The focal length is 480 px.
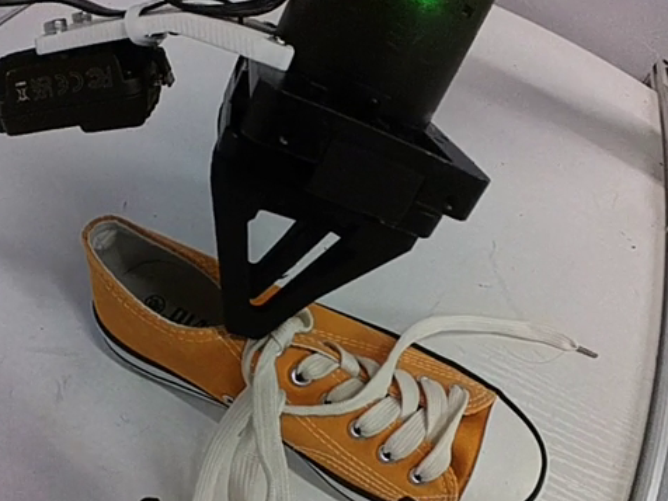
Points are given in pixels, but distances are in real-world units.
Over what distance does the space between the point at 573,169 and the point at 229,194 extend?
0.343 m

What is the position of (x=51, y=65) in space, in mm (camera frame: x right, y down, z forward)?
(-79, -54, 113)

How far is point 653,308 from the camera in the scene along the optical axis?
309 millimetres

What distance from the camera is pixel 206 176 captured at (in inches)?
12.41

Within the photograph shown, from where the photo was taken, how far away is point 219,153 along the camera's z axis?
128mm

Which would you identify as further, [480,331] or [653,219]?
[653,219]

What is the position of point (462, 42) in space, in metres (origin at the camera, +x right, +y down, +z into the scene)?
(0.037, -0.059, 0.125)

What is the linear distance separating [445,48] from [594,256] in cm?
26.9

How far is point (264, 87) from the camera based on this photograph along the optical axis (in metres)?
0.104

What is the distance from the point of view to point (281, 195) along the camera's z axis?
5.34 inches

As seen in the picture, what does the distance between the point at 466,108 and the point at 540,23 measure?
27.8cm

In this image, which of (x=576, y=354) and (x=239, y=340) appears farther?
(x=576, y=354)

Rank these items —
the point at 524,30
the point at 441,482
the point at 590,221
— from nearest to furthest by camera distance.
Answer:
the point at 441,482, the point at 590,221, the point at 524,30

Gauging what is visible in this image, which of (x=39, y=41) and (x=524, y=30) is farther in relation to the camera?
(x=524, y=30)

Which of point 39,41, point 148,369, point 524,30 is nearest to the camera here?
point 39,41

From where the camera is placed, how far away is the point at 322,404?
0.187 meters

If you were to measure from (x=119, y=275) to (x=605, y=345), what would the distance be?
30.1 centimetres

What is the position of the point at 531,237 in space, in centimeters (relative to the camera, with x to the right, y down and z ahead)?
(14.2, -1.0, 32.5)

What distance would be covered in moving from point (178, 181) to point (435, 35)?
232mm

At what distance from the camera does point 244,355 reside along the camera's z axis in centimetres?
18.1

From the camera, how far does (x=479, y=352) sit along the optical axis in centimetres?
27.0

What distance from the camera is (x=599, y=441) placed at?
0.814 ft

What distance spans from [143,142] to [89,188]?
0.180 ft
